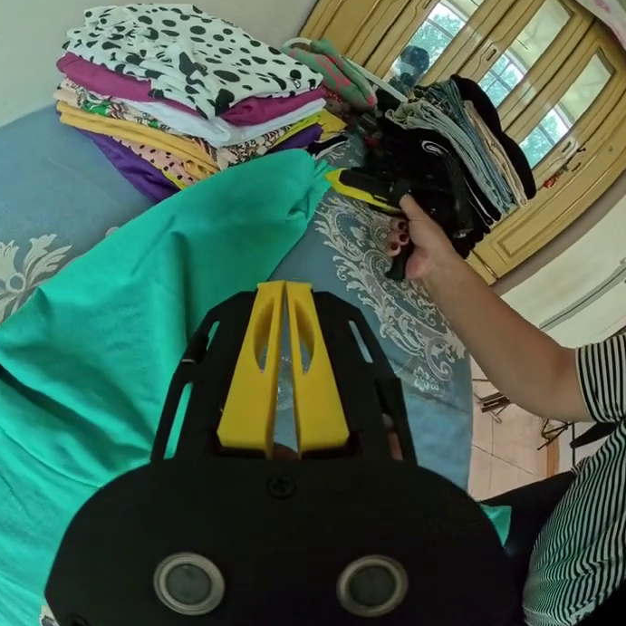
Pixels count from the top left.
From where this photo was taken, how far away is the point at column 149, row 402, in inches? I'd estimate 6.6 inches.
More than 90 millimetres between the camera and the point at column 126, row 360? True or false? true
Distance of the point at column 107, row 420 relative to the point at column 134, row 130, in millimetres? It's about 301 millimetres.
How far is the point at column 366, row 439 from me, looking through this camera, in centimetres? Roughly 6.5 centimetres from the viewpoint.
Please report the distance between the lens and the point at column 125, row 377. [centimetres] 16.4 centimetres, roughly.
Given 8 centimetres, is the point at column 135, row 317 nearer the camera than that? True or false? false
